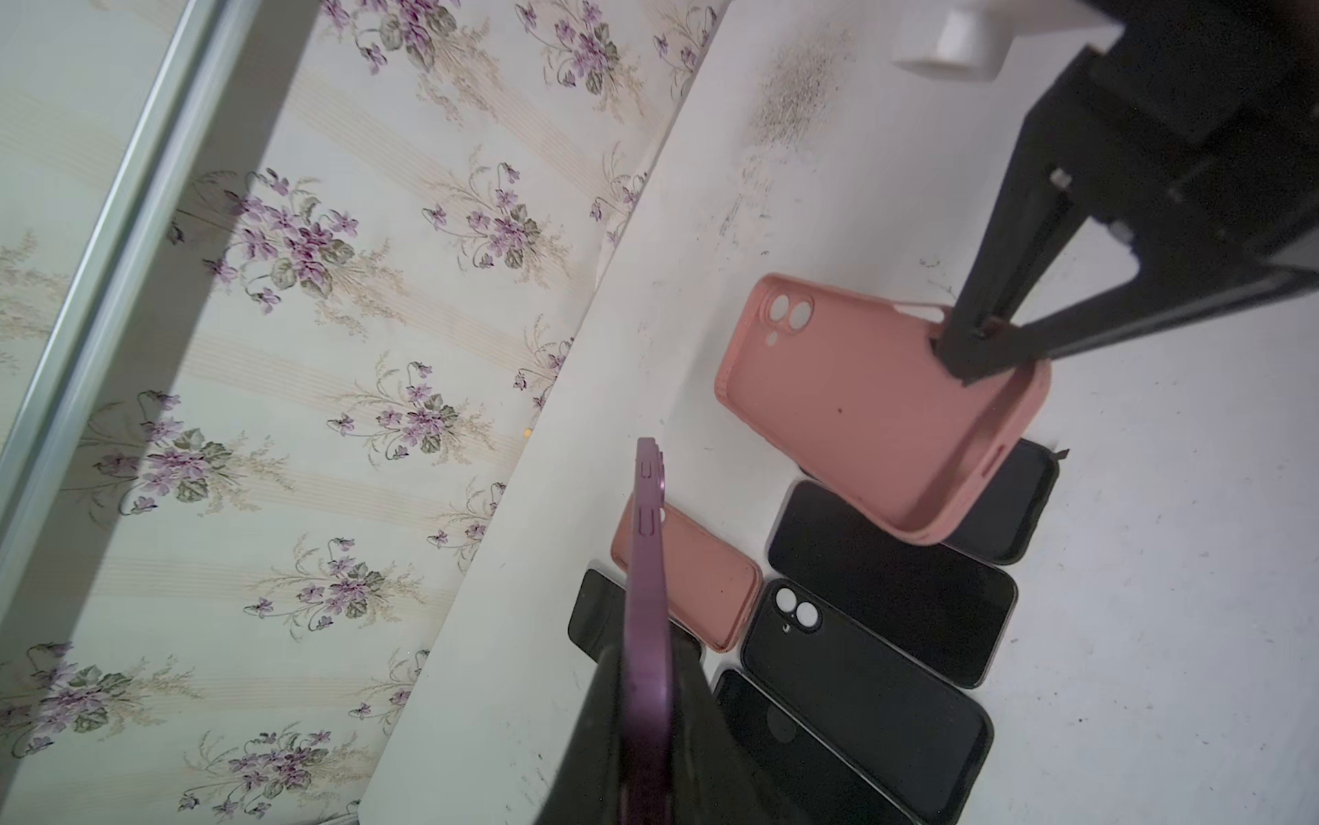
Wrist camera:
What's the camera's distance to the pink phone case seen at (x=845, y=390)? 20.4 centimetres, roughly.
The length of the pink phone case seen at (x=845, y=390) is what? close to 14.1 centimetres
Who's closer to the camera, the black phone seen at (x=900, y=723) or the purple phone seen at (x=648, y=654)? The purple phone, I think.
